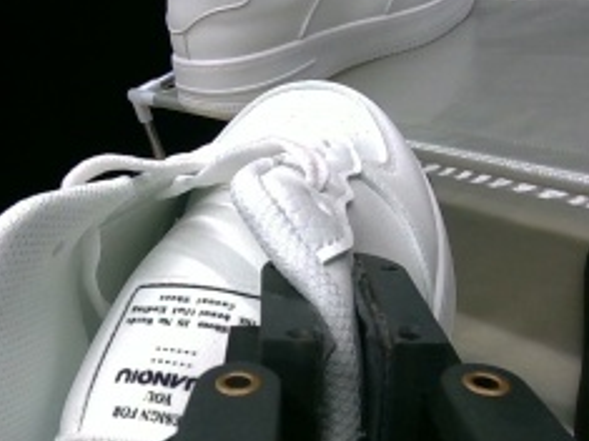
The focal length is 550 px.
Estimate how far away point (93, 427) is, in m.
0.088
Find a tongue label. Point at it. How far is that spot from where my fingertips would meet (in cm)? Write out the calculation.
Where the fingertips would meet: pixel (322, 291), depth ≈ 11.2 cm
Tongue label: pixel (179, 316), depth ≈ 10.0 cm
Ahead = object depth - fingertip depth = 10.0 - 11.2 = -1.2 cm
Right of the fingertips ≈ -2.7 cm
Down from the fingertips ≈ 0.4 cm
Straight-line distance = sqrt(ahead^2 + right^2 + down^2) = sqrt((-1.2)^2 + (-2.7)^2 + 0.4^2) = 3.0 cm
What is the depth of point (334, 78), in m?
0.390
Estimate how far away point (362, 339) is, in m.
0.092
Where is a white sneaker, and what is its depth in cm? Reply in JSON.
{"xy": [274, 21], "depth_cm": 33.4}
